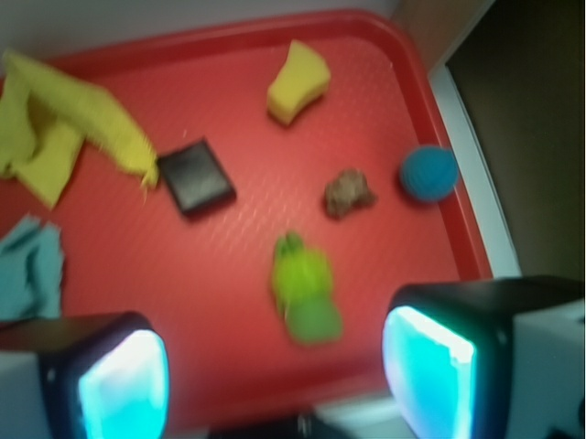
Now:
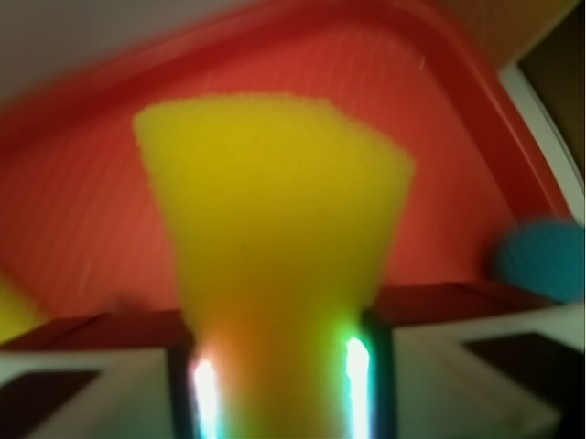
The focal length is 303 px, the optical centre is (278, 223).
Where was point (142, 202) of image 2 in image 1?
[224, 101]
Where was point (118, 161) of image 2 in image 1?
[217, 79]
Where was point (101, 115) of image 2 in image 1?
[213, 54]
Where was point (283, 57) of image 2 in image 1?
[315, 47]
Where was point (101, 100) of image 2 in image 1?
[216, 46]
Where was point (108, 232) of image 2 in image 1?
[203, 112]
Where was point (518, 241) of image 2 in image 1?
[411, 155]
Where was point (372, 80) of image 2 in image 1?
[359, 69]
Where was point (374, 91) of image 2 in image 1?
[359, 75]
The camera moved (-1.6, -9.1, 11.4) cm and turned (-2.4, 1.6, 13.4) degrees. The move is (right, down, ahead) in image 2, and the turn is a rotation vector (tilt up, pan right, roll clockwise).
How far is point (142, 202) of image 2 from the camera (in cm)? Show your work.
Same point in image 1: (224, 101)
Lens distortion: small
With the camera's turn undone = (224, 101) rotated by (2.4, -1.6, -13.4) degrees = (185, 103)
Parallax in y = 103 - 202 = -99 px
Pixels from centre = 103 - 223 = -120 px
Depth = (focal length · move down - pixels from centre · move ahead) / parallax = (303 · (-9.1) - (-120) · 11.4) / (-99) = (-2757.3 - (-1368)) / (-99) = -1389.3 / (-99) = 14.0 cm
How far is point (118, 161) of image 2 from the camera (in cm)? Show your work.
Same point in image 1: (217, 79)
Lens distortion: small
With the camera's turn undone = (217, 79) rotated by (2.4, -1.6, -13.4) degrees = (173, 82)
Parallax in y = 82 - 161 = -79 px
Pixels from centre = 82 - 223 = -141 px
Depth = (focal length · move down - pixels from centre · move ahead) / parallax = (303 · (-9.1) - (-141) · 11.4) / (-79) = (-2757.3 - (-1607.4)) / (-79) = -1149.9 / (-79) = 14.6 cm
